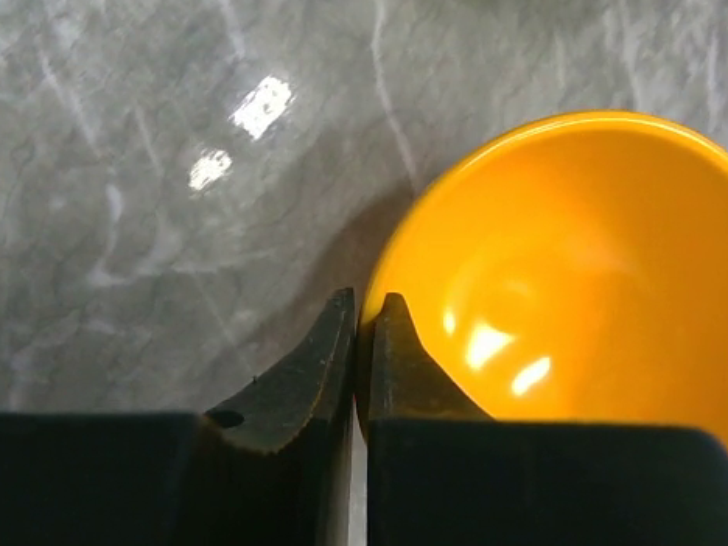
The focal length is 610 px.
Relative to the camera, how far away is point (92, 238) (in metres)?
0.147

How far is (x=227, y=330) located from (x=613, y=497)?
0.473 ft

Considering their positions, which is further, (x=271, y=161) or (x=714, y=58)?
(x=714, y=58)

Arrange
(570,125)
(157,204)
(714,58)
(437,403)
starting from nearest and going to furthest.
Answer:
(437,403) < (570,125) < (157,204) < (714,58)

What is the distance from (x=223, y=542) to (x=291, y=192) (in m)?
0.130

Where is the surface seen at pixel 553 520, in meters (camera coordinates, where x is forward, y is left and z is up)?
(0.031, -0.010, -0.012)

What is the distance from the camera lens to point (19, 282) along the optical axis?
0.465ft

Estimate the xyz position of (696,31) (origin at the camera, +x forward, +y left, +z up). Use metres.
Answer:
(0.232, -0.133, 0.097)

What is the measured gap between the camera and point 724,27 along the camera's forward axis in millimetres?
240

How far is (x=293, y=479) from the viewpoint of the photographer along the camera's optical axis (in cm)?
5.2

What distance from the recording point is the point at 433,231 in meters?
0.150

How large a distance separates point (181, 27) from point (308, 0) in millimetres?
35

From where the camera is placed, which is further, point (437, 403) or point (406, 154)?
point (406, 154)

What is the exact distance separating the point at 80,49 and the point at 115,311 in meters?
0.062

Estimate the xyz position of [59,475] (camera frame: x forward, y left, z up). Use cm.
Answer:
(3.4, 1.6, -1.1)

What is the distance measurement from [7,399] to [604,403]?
155 millimetres

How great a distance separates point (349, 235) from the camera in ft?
0.584

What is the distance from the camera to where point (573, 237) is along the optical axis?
16.8 cm

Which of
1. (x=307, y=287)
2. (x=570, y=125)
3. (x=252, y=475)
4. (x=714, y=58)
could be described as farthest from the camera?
(x=714, y=58)

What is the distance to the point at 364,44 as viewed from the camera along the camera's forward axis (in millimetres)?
169

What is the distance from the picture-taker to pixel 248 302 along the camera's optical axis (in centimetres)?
16.8

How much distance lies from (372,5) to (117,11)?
0.067 m

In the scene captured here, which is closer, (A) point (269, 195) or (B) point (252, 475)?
(B) point (252, 475)
